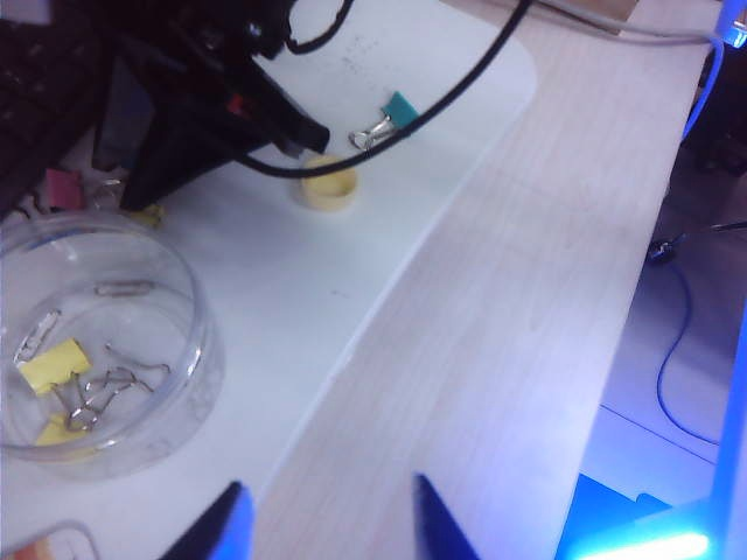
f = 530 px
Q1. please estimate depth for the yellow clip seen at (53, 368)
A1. 25 cm

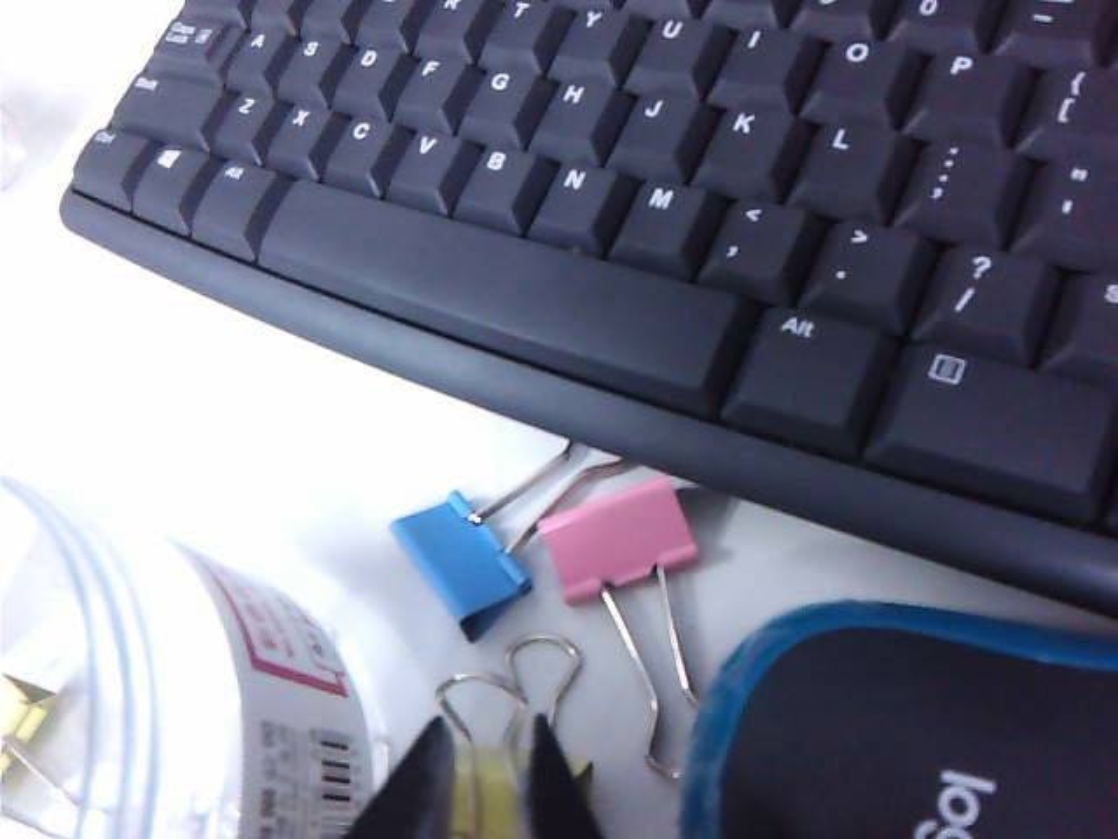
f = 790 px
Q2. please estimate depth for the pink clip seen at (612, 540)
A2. 14 cm

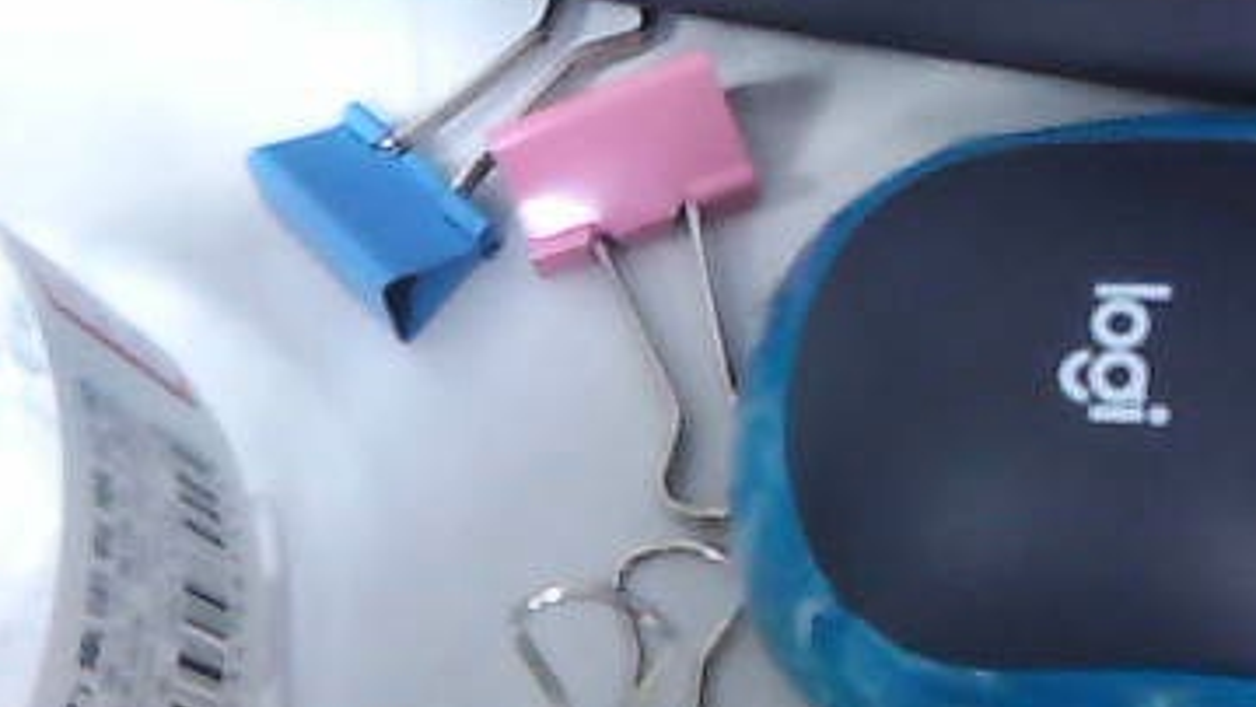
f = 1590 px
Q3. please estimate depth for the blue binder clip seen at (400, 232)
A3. 17 cm

